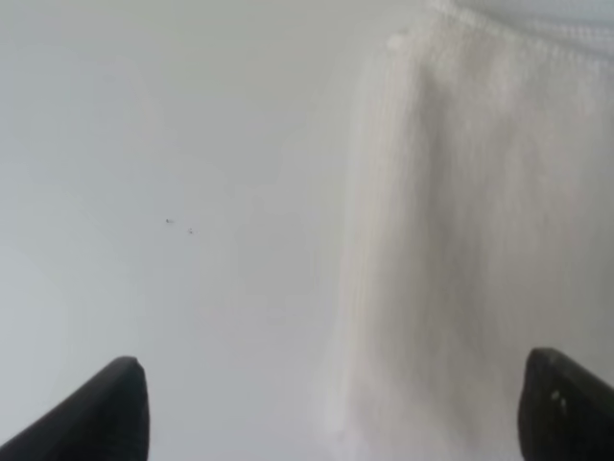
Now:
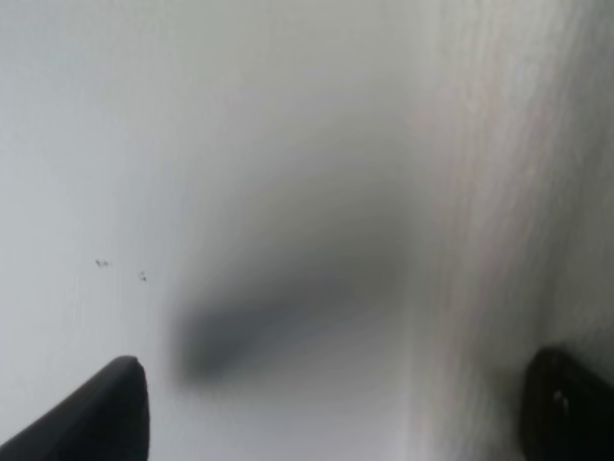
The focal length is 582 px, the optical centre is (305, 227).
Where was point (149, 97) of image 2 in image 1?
[208, 123]
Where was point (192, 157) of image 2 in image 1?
[225, 156]
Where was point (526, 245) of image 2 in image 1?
[393, 205]
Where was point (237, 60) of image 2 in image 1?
[256, 109]
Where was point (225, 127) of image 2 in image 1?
[246, 141]
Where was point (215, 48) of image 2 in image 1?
[246, 103]
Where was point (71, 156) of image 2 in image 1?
[161, 149]
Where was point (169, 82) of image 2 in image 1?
[220, 116]
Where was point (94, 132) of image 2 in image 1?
[176, 138]
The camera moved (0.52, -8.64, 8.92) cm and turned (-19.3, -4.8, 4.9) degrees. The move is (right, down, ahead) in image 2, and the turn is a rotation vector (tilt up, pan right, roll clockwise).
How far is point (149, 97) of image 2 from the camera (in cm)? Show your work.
Same point in image 1: (208, 123)
Lens distortion: small
With the camera's turn undone = (208, 123) rotated by (19.3, 4.8, -4.9) degrees = (230, -90)
Disparity in y = -90 - 97 = -187 px
Pixels from centre = -90 - 227 = -317 px
Depth = (focal length * move down - pixels from centre * move ahead) / disparity = (582 * (-8.64) - (-317) * 8.92) / (-187) = (-5028.48 - (-2827.64)) / (-187) = -2200.84 / (-187) = 11.8 cm
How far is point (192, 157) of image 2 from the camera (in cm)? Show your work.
Same point in image 1: (225, 156)
Lens distortion: small
With the camera's turn undone = (225, 156) rotated by (19.3, 4.8, -4.9) degrees = (254, -52)
Disparity in y = -52 - 157 = -209 px
Pixels from centre = -52 - 227 = -279 px
Depth = (focal length * move down - pixels from centre * move ahead) / disparity = (582 * (-8.64) - (-279) * 8.92) / (-209) = (-5028.48 - (-2488.68)) / (-209) = -2539.8 / (-209) = 12.2 cm
